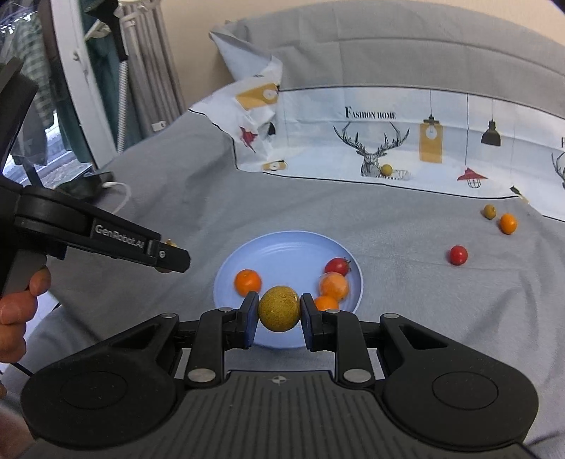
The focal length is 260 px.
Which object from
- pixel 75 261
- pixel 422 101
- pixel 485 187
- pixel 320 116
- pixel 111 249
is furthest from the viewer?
pixel 320 116

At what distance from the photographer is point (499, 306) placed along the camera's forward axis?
10.31 inches

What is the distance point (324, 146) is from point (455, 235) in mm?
405

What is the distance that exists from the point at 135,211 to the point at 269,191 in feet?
0.921

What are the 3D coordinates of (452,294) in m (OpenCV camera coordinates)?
(0.236, 0.080, 0.303)

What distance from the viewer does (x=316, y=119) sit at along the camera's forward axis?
627mm

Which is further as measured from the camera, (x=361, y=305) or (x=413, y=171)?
(x=413, y=171)

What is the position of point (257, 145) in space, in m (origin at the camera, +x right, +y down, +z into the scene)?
(-0.059, -0.235, 0.656)

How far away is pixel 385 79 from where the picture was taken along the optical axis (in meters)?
0.509

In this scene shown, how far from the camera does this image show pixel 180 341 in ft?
0.285

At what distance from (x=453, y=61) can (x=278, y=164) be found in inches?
20.22

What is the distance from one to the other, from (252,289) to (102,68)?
39.71 inches

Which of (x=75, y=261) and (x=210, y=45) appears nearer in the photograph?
(x=75, y=261)

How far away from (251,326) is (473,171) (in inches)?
24.82

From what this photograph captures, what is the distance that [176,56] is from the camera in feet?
2.766

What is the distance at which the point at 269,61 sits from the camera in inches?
22.25

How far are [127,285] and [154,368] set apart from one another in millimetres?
346

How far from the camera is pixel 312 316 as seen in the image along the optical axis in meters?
0.104

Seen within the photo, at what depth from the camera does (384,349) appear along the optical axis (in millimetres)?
82

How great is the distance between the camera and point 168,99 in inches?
35.03

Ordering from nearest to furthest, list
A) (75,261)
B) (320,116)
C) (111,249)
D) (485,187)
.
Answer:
1. (111,249)
2. (75,261)
3. (485,187)
4. (320,116)

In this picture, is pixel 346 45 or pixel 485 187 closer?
pixel 485 187

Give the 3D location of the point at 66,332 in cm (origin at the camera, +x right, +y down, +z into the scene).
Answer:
(-28.6, 12.8, 24.9)
